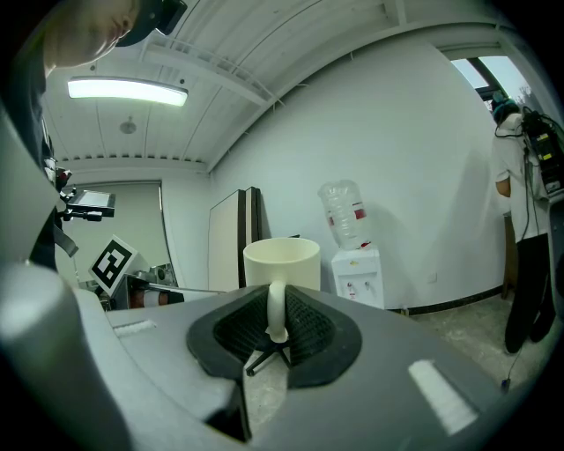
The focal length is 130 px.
From the camera, how far is the surface at (185, 218)?
Answer: 216 cm
From the camera, how far is the surface at (399, 236)?
Answer: 85 cm
From the camera, how far is the surface at (241, 205)?
Answer: 159 cm
From the camera, how far is the surface at (257, 315)?
Answer: 9 cm
From the camera, how far is the surface at (166, 227)?
Answer: 190 cm
From the camera, how far is the surface at (306, 171)?
Answer: 132 cm
Depth to the surface at (168, 233), please.
Answer: 190 cm
